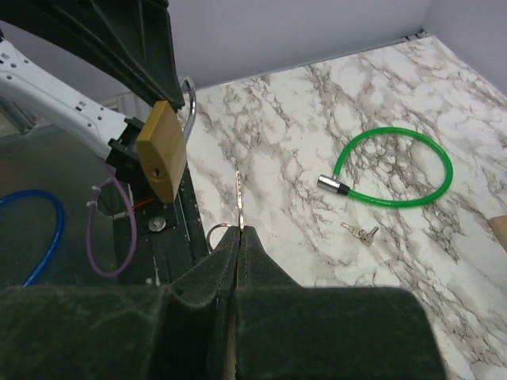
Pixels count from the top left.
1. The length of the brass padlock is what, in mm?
Best guess, 66 millimetres.
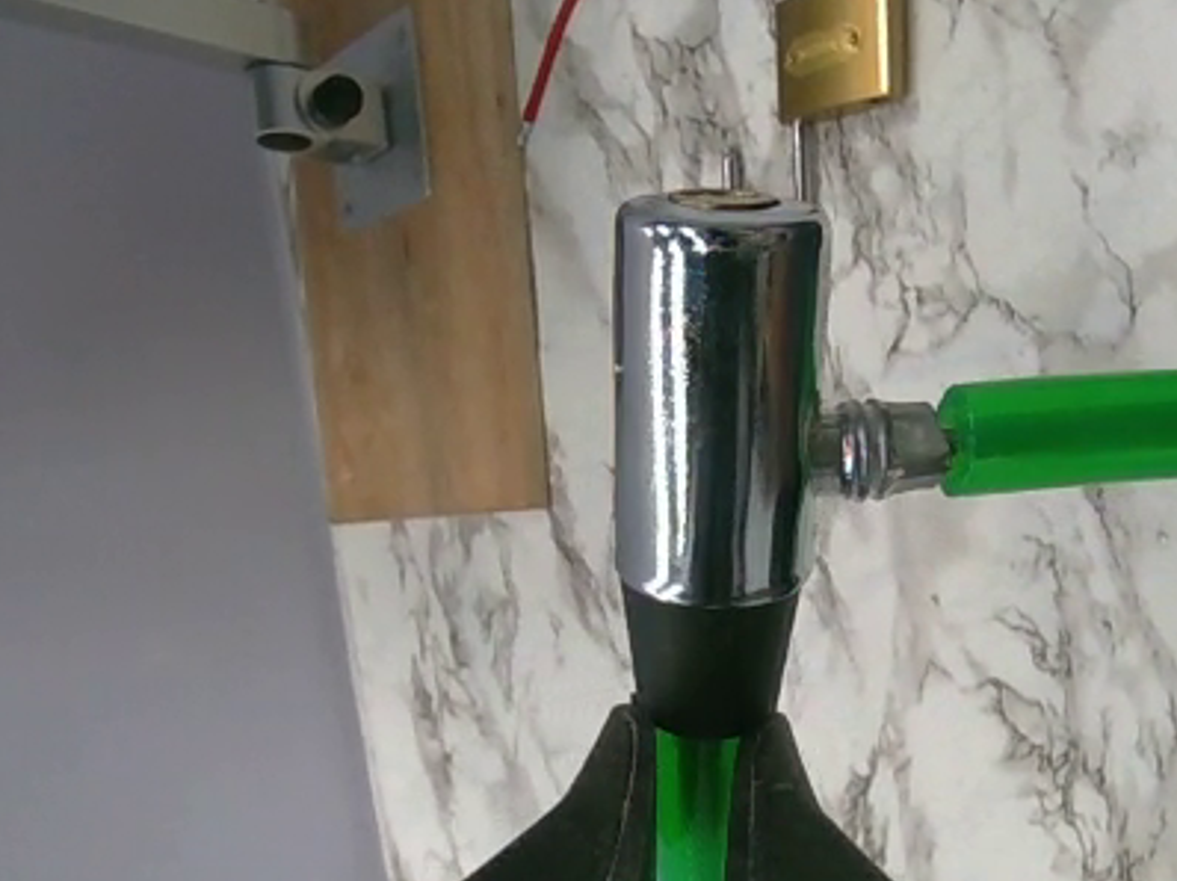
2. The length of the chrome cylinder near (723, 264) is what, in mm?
Best guess, 41 millimetres.
